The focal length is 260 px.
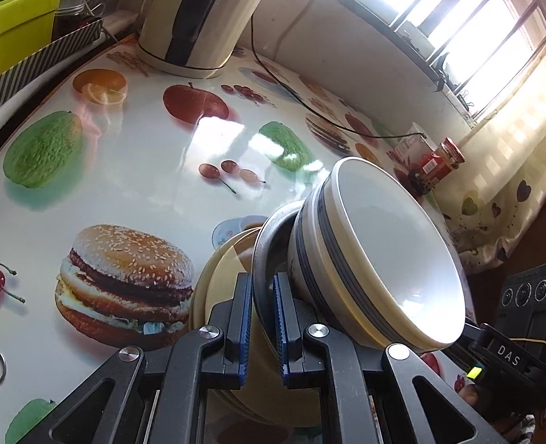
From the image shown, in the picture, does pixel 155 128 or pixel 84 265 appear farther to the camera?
pixel 155 128

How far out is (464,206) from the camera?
1.906ft

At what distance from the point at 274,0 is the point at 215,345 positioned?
0.574m

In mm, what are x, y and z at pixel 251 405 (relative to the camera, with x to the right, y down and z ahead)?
(-10, 101, 117)

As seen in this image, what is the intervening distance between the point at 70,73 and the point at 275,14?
1.327ft

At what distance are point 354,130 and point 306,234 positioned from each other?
1.502 ft

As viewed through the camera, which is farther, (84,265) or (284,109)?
(284,109)

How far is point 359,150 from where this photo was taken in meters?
0.448

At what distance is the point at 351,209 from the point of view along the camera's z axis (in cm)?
14.6

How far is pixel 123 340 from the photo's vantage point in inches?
5.01

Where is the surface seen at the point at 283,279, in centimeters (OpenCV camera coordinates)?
(0.5, 2.5, 11.0)

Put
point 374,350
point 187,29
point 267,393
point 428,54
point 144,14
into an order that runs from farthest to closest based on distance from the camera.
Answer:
point 428,54
point 144,14
point 187,29
point 267,393
point 374,350

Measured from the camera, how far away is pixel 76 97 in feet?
0.610

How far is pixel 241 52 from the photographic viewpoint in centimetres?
44.1

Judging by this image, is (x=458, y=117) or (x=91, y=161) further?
(x=458, y=117)

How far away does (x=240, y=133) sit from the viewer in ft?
0.933

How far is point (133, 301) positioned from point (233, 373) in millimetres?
110

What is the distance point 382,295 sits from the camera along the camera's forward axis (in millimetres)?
81

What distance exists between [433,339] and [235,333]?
0.258ft

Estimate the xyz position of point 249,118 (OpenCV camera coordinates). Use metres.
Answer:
(-0.029, -0.131, 0.311)

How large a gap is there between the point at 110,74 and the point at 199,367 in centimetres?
31.8

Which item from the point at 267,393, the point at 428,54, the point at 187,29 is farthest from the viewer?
the point at 428,54

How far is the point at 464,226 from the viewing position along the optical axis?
60.8cm
